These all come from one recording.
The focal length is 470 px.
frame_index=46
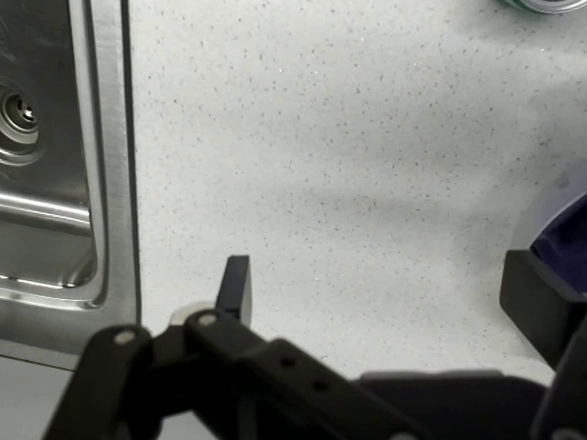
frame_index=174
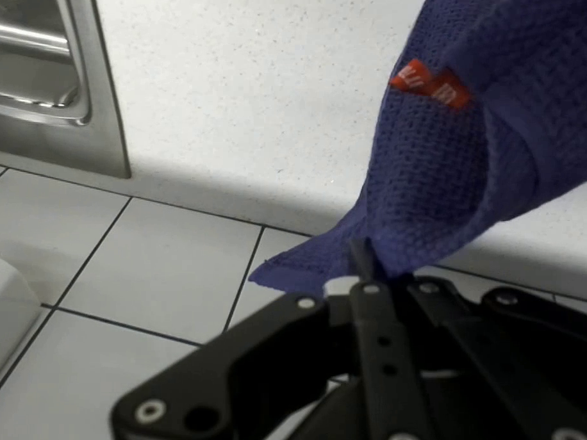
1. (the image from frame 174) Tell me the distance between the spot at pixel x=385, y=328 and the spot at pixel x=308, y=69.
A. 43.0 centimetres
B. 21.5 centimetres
A. 43.0 centimetres
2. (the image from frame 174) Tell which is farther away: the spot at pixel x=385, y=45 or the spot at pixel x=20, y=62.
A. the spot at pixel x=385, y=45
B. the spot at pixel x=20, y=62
B. the spot at pixel x=20, y=62
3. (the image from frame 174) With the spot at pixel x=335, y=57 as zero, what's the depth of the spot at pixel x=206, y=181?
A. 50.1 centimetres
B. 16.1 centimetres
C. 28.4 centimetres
B. 16.1 centimetres
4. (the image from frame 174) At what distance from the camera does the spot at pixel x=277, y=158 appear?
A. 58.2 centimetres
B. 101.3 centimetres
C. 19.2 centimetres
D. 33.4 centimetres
A. 58.2 centimetres
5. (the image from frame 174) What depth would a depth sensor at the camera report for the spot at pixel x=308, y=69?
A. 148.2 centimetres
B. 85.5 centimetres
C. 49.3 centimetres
C. 49.3 centimetres
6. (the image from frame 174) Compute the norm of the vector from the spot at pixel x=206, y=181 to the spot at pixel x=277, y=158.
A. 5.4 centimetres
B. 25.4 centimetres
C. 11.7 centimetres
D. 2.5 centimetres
C. 11.7 centimetres
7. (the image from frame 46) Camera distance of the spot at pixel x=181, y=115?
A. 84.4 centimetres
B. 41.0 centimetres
B. 41.0 centimetres
